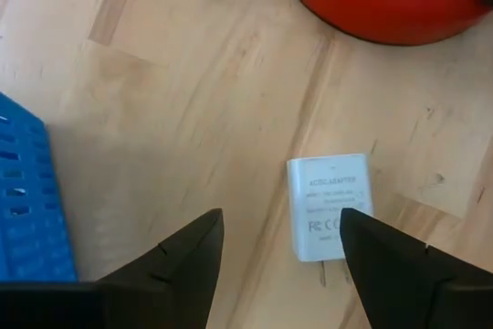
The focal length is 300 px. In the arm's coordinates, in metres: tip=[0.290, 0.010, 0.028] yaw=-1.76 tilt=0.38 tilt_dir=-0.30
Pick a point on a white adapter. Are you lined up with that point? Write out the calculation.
White adapter: at (329, 178)
Where the gripper would land: (273, 206)
Gap right in the picture ≈ 0.024 m
Gap up in the picture ≈ 0.015 m
Picture right, in the arm's axes = (cos(yaw), sin(yaw)) = (cos(-1.76), sin(-1.76)) = (-0.188, -0.982)
Picture up, in the arm's axes = (-sin(yaw), cos(yaw)) = (0.982, -0.188)
Move = gap right × picture right + gap up × picture up = 0.024 × (-0.188, -0.982) + 0.015 × (0.982, -0.188) = (0.010, -0.026) m
Goal = tip + move = (0.290, 0.010) + (0.010, -0.026) = (0.300, -0.016) m
Distance to move = √(0.010² + (-0.026)²) = 0.028 m
Lined up (within 0.02 m)? 0.028 ≥ 0.02, so no
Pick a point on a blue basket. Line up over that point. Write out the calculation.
Blue basket: at (15, 243)
Where the gripper would land: (273, 206)
Gap right in the picture ≈ -0.097 m
Gap up in the picture ≈ -0.009 m
Picture right, in the arm's axes = (cos(yaw), sin(yaw)) = (cos(-1.76), sin(-1.76)) = (-0.188, -0.982)
Picture up, in the arm's axes = (-sin(yaw), cos(yaw)) = (0.982, -0.188)
Move = gap right × picture right + gap up × picture up = -0.097 × (-0.188, -0.982) + (-0.009) × (0.982, -0.188) = (0.009, 0.097) m
Goal = tip + move = (0.290, 0.010) + (0.009, 0.097) = (0.299, 0.107) m
Distance to move = √(0.009² + 0.097²) = 0.097 m
Lined up before moving (within 0.02 m)? 0.097 ≥ 0.02, so no
